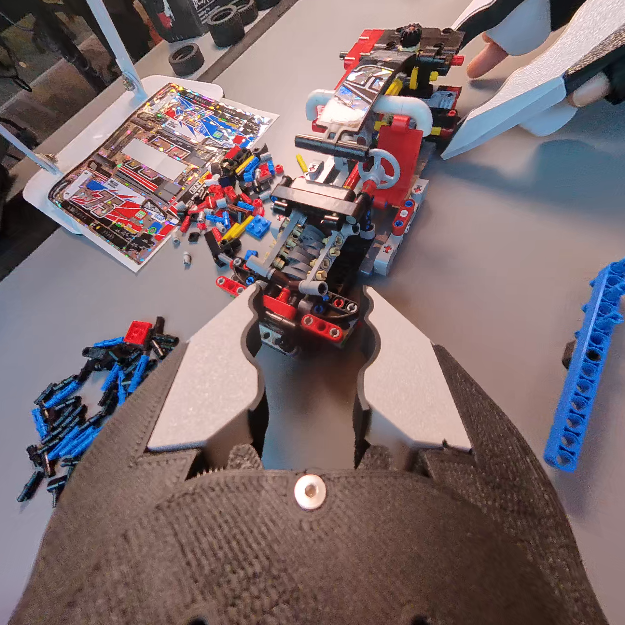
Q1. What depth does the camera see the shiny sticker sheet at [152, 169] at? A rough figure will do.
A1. 26 cm.

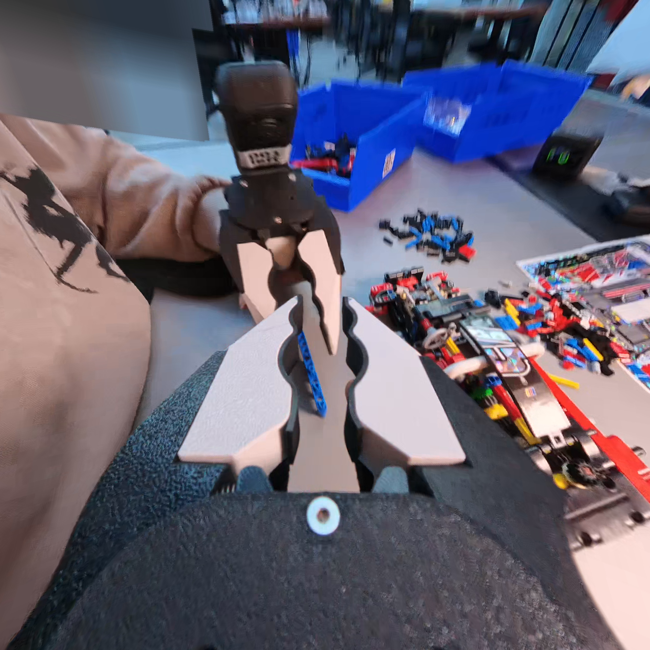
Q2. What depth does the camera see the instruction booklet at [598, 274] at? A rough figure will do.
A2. 32 cm.

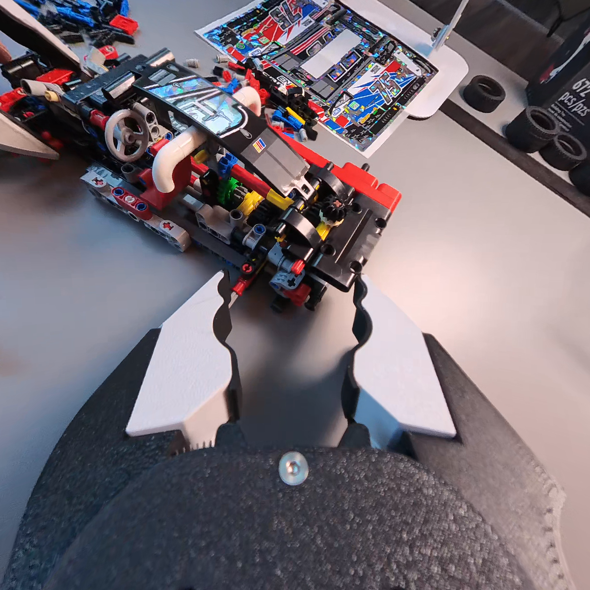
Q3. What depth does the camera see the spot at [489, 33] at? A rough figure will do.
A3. 199 cm.

